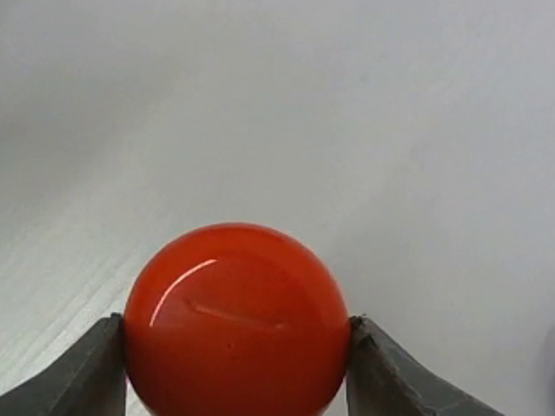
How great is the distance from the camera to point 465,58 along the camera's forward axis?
240 millimetres

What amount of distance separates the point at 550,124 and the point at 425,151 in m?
0.04

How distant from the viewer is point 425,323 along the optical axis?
8.59 inches

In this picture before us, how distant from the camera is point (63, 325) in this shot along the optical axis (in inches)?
8.72

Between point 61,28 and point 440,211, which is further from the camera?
point 61,28

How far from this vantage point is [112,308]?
0.22 metres

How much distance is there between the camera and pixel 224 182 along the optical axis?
23.2 centimetres

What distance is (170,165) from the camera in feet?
0.77

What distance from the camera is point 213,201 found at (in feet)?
0.76

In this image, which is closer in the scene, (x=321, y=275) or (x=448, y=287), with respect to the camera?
(x=321, y=275)

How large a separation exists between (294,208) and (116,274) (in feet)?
0.21

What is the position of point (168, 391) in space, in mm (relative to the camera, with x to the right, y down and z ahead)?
(-22, 37, 131)

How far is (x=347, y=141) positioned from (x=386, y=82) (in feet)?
0.09

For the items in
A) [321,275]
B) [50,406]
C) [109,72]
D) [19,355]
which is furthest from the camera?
[109,72]

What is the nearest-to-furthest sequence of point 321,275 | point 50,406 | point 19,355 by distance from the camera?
point 50,406
point 321,275
point 19,355

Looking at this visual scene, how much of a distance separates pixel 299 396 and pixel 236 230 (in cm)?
3.6

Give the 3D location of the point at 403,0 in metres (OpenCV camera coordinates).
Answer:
(0.045, -0.074, 0.246)

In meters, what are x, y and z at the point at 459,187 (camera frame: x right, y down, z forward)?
(0.061, -0.007, 0.229)

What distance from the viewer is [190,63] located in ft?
0.80

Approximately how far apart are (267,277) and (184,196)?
105 mm

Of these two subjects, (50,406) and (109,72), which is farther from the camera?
(109,72)

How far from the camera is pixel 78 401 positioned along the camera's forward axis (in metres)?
0.09

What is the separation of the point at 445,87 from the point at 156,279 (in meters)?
0.14
